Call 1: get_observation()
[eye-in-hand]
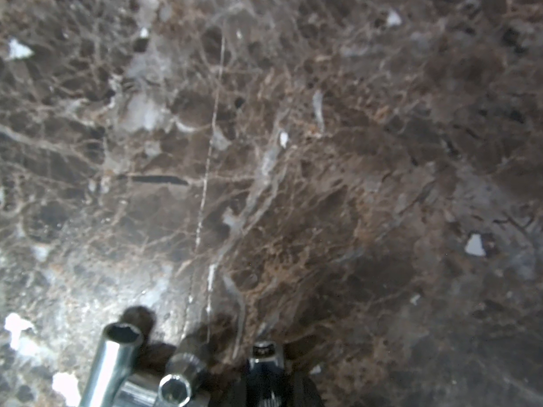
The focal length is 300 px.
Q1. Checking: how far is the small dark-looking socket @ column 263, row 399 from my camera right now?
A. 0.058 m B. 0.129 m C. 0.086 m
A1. C.

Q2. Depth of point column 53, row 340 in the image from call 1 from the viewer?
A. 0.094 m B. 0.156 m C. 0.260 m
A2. A.

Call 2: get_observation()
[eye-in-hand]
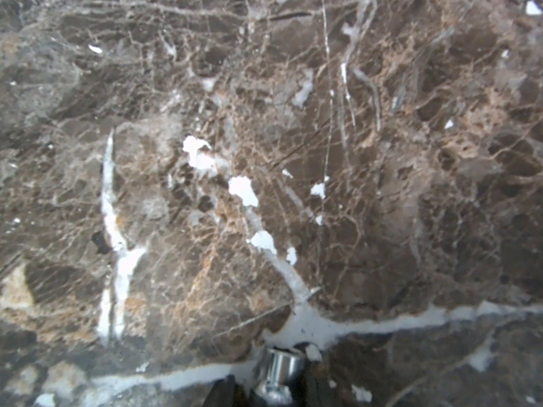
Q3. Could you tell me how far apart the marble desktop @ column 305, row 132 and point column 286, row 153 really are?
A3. 0.011 m

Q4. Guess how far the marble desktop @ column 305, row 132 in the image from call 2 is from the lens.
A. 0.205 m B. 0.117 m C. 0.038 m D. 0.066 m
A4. B.

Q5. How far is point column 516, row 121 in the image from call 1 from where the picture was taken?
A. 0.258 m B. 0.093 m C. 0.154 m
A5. B.

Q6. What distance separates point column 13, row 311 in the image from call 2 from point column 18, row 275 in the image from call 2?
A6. 0.012 m

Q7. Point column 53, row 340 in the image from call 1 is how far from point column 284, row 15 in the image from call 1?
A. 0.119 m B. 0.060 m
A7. A.

